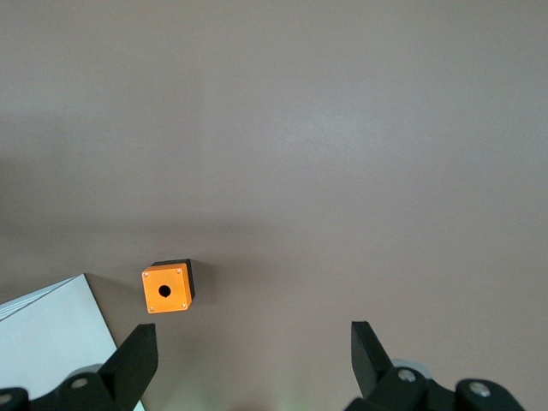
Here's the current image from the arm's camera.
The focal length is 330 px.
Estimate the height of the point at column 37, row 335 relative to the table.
It's 17.1 cm up.
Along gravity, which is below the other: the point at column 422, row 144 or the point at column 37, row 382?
The point at column 422, row 144 is lower.
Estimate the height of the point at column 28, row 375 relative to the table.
Its height is 21.0 cm.
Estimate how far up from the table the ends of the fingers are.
The drop is 46.6 cm.
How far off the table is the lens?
The camera is at 62.1 cm.
